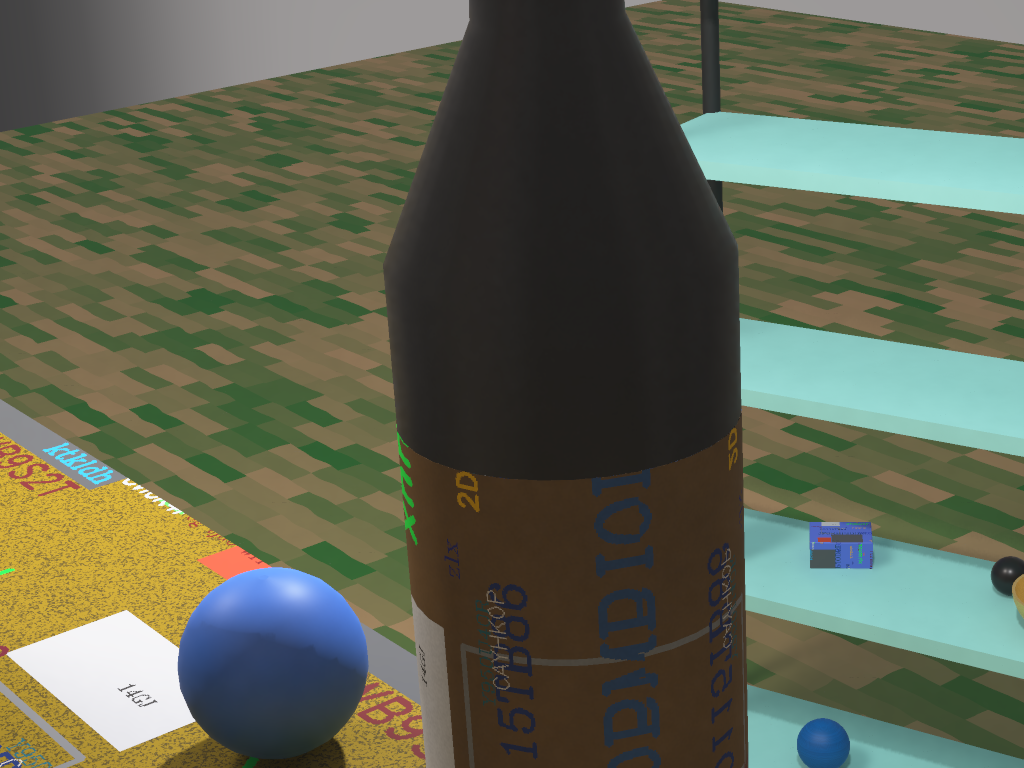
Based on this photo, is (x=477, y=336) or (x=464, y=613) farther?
(x=464, y=613)

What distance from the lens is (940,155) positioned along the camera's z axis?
181.4 centimetres

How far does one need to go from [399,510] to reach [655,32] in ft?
12.014

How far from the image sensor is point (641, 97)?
389 mm

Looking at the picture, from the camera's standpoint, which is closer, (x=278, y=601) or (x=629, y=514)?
(x=629, y=514)

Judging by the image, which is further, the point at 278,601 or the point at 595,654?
the point at 278,601

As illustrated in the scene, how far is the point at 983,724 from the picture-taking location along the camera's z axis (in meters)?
2.185

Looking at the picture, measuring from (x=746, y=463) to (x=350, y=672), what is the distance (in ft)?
7.823

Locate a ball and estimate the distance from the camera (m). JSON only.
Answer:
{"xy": [273, 663], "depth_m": 0.553}

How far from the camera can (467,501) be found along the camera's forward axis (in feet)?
1.315

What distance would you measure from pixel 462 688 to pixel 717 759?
6.0cm

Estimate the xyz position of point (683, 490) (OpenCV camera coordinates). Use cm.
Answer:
(3.5, 2.2, 40.0)

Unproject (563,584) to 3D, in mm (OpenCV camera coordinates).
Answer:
(11, 41, 400)

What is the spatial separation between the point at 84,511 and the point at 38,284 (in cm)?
334.7

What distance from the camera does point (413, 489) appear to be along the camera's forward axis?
416mm

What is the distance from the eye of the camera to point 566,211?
38.0 centimetres

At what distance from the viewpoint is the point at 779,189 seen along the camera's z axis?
434.9 cm

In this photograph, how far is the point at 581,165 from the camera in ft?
1.248
